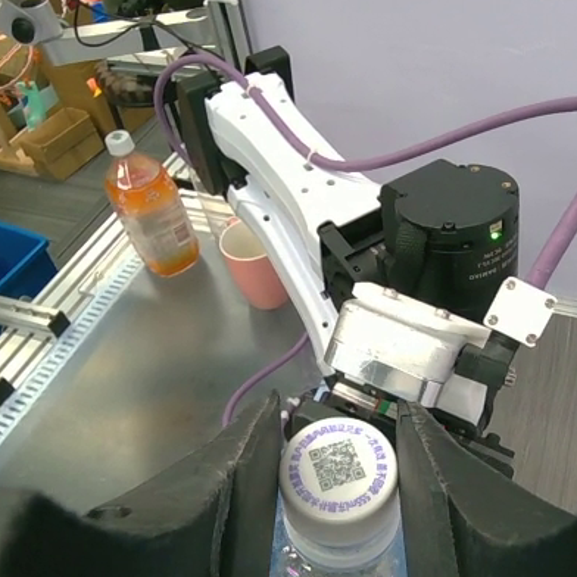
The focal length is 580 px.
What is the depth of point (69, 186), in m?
2.437
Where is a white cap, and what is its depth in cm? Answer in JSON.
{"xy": [339, 470], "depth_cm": 13.5}
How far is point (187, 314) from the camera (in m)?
0.788
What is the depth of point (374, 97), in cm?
68.1
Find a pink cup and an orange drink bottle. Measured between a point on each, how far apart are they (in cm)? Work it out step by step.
Pink cup: at (256, 264), depth ≈ 69.5 cm
Orange drink bottle: at (149, 212), depth ≈ 74.5 cm
Difference across the image ≈ 16.5 cm
Depth difference = 74.5 − 69.5 = 5.0 cm
Straight-line distance = √(difference across the image² + depth difference²) = √(16.5² + 5.0²) = 17.2 cm
